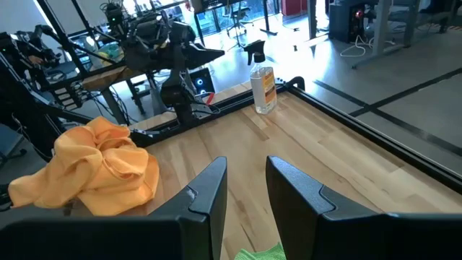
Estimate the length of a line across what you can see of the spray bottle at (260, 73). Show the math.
True size ≈ 21.9 cm
Edges: (255, 42), (268, 112)
Size in the image = sqrt((268 - 255)^2 + (112 - 42)^2) = 71 px
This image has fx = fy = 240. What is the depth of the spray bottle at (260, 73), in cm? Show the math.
Depth = focal length * true size / size in the image = 240 * 21.9 / 71 = 74.0 cm
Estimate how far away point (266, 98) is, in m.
0.72
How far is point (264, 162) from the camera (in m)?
0.58
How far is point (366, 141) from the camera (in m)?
0.55
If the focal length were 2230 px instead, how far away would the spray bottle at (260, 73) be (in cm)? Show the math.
Depth = focal length * true size / size in the image = 2230 * 21.9 / 71 = 687.8 cm
